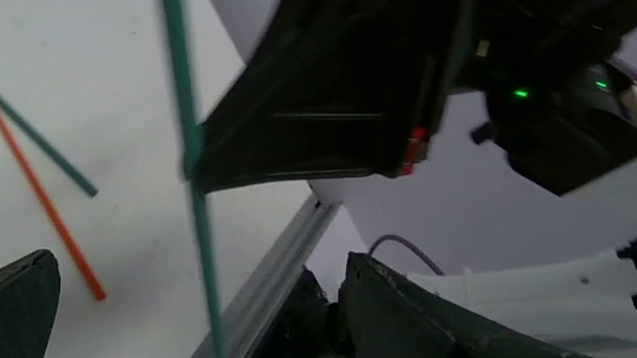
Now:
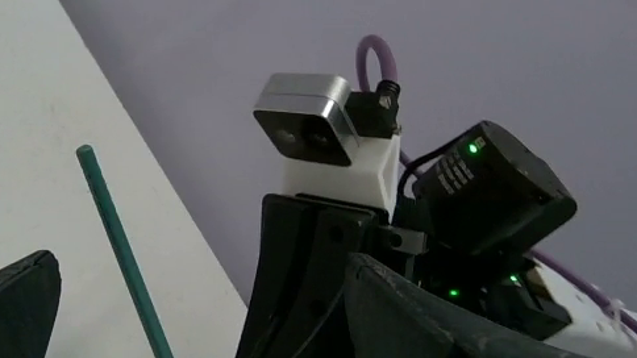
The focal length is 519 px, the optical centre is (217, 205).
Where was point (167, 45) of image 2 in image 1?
out of view
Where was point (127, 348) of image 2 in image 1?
[164, 196]
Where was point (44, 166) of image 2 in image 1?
[84, 3]
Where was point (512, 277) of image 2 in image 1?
moved
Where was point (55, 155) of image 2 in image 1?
out of view
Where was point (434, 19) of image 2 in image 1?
out of view
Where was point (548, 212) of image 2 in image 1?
moved
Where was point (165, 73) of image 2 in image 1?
out of view
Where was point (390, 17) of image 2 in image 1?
out of view
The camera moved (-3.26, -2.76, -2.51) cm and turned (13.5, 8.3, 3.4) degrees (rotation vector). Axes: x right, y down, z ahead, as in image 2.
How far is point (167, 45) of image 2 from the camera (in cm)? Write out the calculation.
In image 1: out of view, so can't triangulate
Depth ≈ 78.2 cm
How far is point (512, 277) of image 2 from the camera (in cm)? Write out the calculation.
In image 1: it moved, so can't triangulate
Depth ≈ 31.3 cm
